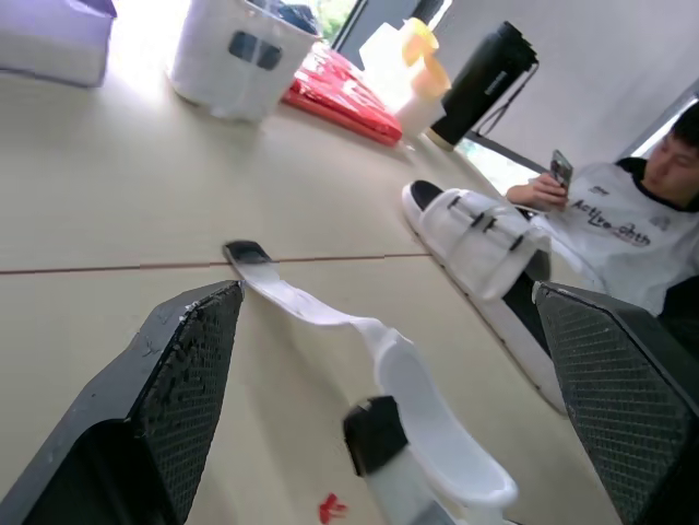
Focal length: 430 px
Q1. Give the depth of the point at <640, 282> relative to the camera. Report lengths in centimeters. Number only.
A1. 101.2

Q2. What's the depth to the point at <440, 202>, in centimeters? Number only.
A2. 39.3

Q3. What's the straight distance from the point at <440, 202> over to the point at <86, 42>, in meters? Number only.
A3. 0.286

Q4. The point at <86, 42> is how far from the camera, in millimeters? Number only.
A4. 248

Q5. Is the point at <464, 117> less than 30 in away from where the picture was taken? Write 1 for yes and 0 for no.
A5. 1

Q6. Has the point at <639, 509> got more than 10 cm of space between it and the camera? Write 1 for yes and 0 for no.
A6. 0

